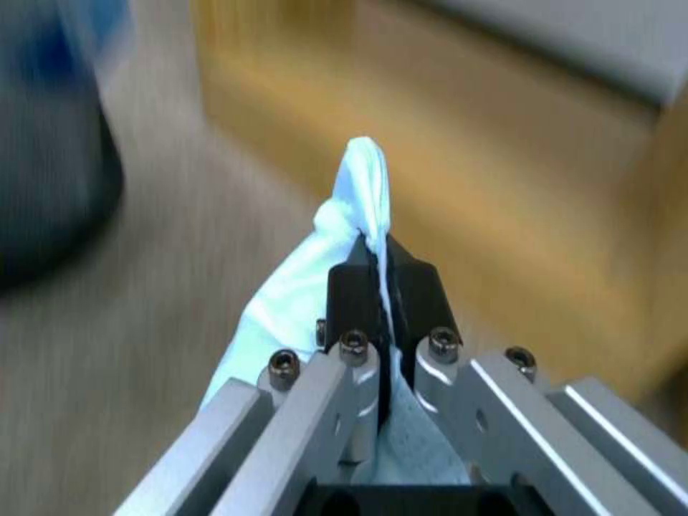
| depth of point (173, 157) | 54.5 centimetres |
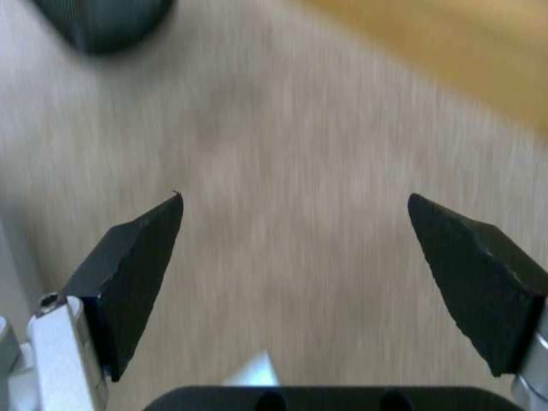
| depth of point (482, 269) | 8.5 centimetres |
